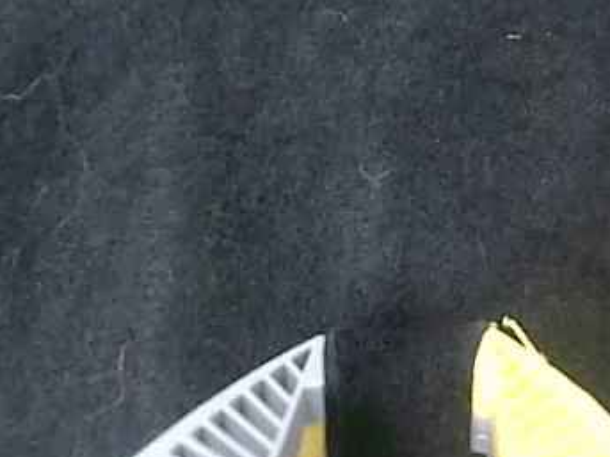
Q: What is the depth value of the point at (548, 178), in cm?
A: Approximately 13.9 cm.
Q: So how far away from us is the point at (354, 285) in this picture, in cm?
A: Approximately 13.8 cm.
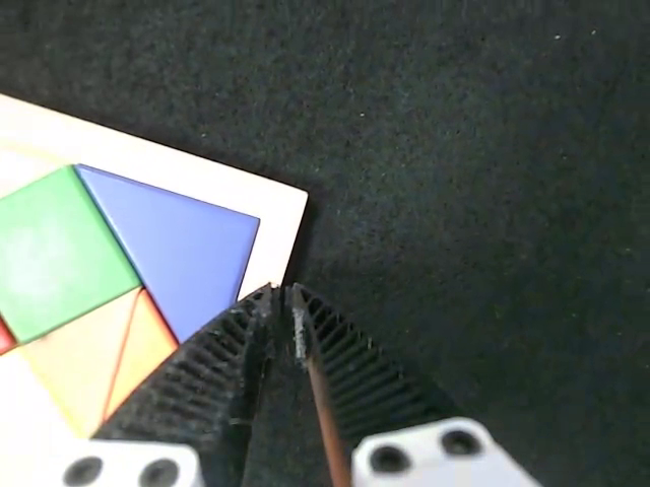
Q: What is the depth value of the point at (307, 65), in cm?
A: Approximately 12.8 cm.
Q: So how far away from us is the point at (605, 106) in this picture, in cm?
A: Approximately 13.3 cm.
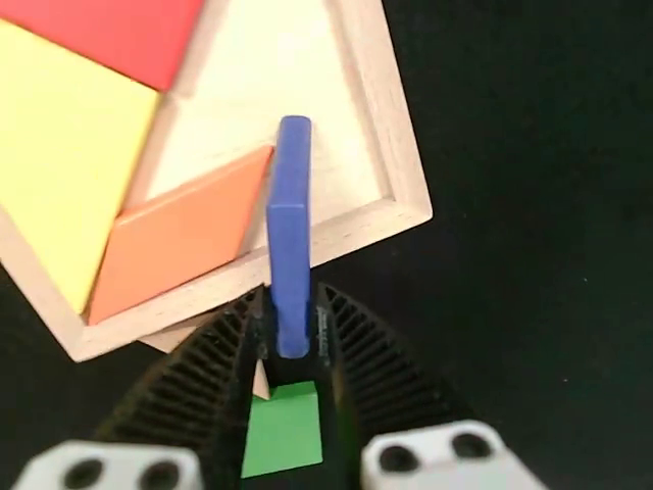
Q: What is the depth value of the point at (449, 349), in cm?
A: Approximately 17.9 cm.
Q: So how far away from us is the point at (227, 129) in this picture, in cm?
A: Approximately 13.4 cm.
